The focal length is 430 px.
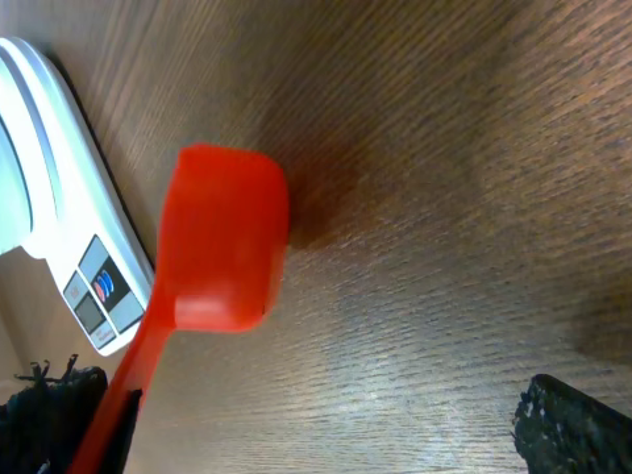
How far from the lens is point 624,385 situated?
9.3cm

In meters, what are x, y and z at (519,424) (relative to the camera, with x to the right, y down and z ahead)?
(0.052, 0.048, 0.107)

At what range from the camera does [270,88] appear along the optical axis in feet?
0.48

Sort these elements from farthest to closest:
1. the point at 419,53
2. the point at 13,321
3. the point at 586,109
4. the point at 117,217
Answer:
the point at 13,321, the point at 117,217, the point at 419,53, the point at 586,109

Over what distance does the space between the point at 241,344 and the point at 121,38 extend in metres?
0.16

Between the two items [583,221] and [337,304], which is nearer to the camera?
[583,221]

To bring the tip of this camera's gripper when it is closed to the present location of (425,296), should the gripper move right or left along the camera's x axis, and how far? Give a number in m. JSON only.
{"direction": "right", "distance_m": 0.031}

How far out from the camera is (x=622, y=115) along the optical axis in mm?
80

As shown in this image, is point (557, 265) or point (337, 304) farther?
point (337, 304)

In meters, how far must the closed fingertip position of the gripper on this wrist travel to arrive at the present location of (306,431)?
0.11

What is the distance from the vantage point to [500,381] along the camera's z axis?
114 millimetres

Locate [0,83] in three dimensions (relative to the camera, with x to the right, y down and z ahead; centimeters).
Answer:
(-18.2, -8.9, 24.7)

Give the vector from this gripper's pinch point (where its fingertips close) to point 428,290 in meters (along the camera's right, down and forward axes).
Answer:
(0.031, -0.019, 0.028)

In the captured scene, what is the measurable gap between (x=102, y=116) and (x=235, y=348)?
15.7cm

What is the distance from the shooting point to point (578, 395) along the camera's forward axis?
0.08 m

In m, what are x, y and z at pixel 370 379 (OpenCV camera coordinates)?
(0.019, 0.050, 0.150)

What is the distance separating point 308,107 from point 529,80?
0.07 meters

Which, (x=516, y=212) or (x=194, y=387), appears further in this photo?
(x=194, y=387)

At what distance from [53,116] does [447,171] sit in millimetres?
238

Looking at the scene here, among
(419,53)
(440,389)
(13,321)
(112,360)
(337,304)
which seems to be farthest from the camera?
(13,321)

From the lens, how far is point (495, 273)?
107 mm

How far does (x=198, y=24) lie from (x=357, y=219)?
10.0 cm

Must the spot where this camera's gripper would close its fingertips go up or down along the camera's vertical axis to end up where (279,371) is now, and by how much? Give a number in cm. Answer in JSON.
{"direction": "down", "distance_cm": 2.6}

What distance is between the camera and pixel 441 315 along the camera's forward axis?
122mm

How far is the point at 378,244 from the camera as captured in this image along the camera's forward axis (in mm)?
131

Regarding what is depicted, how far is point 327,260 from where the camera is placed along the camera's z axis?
150 millimetres

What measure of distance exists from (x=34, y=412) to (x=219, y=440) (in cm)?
21.4
